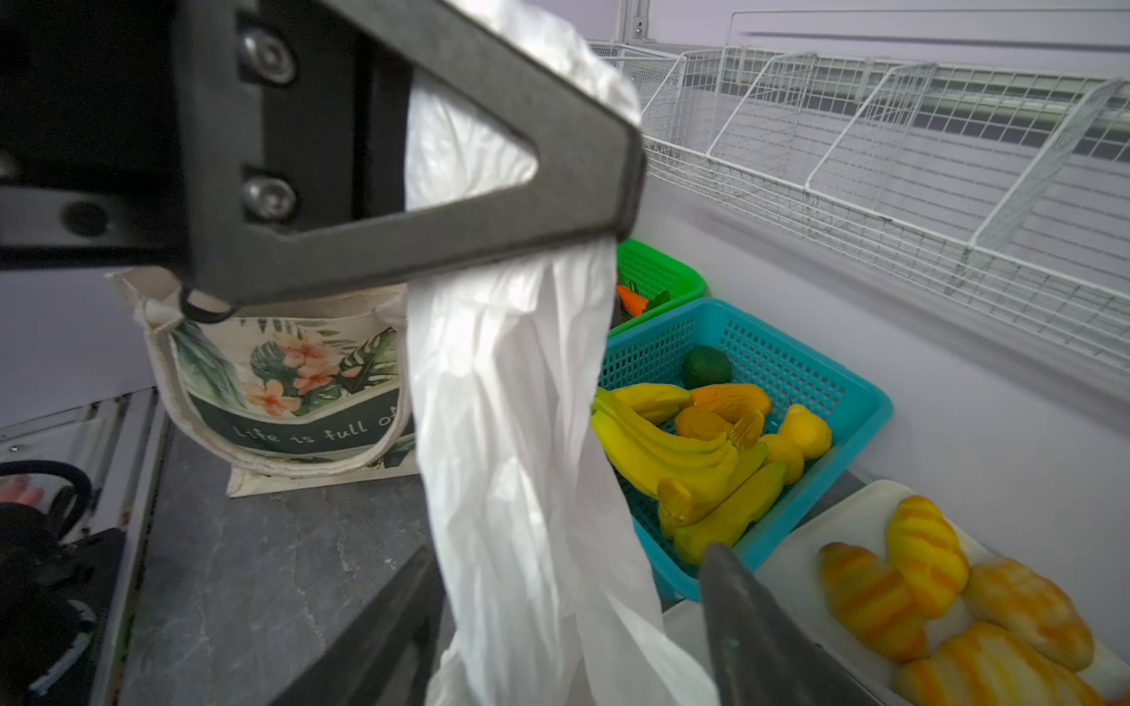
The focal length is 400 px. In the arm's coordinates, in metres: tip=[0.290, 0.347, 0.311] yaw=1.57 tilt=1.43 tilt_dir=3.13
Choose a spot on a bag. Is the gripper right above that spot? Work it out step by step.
Bag: pixel (280, 386)
Going straight down, the gripper lands: below the image
Gap right in the image ≈ -0.221 m
Gap up in the image ≈ 0.192 m
Image right, in the arm's axes = (cos(yaw), sin(yaw)) = (cos(1.57), sin(1.57)) = (0.001, 1.000)
Image up, in the arm's axes = (-sin(yaw), cos(yaw)) = (-1.000, 0.001)
Move = gap right * image right + gap up * image up = -0.221 * (0.001, 1.000) + 0.192 * (-1.000, 0.001) = (-0.192, -0.221) m
New position = tip + move = (0.290, 0.347) + (-0.192, -0.221) = (0.098, 0.126) m
Distance to move = sqrt((-0.192)^2 + (-0.221)^2) = 0.293 m
Lined up (within 0.02 m)? 0.293 >= 0.02, so no
